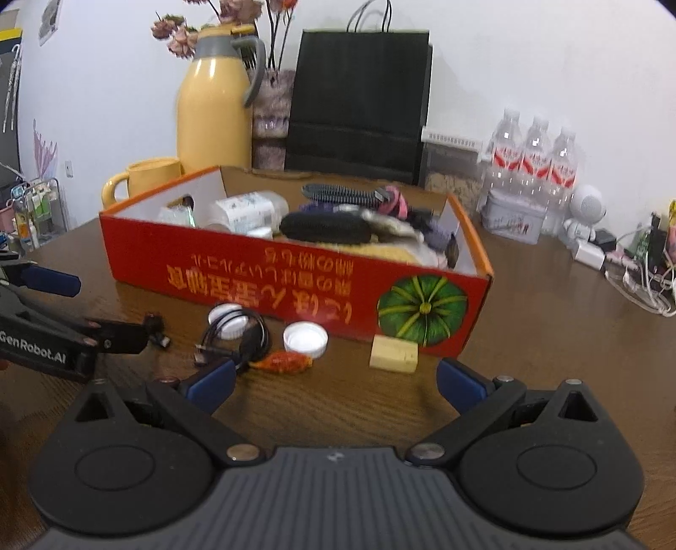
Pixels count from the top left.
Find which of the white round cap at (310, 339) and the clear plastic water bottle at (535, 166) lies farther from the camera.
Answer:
the clear plastic water bottle
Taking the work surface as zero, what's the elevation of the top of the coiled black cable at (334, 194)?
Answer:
9.4 centimetres
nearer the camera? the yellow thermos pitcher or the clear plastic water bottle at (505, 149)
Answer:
the yellow thermos pitcher
